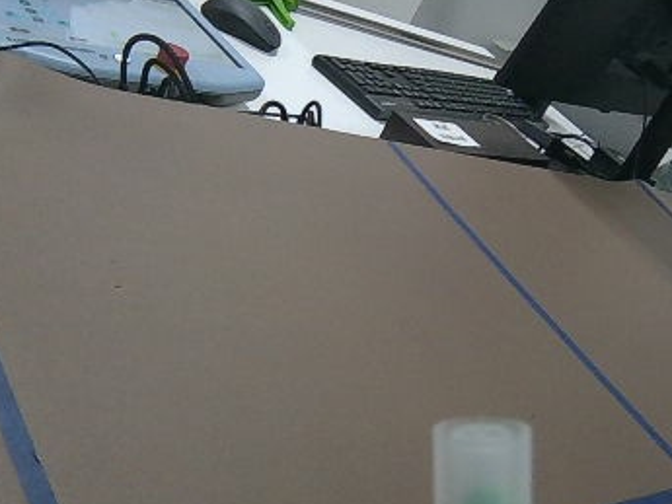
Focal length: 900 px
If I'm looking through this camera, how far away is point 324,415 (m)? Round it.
0.45
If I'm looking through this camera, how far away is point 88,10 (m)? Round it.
0.95
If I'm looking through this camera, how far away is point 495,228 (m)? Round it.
0.75
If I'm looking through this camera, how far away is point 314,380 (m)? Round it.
0.47
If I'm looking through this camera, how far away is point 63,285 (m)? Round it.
0.45
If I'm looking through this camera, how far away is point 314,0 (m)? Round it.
1.45
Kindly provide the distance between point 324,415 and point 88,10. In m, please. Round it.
0.64
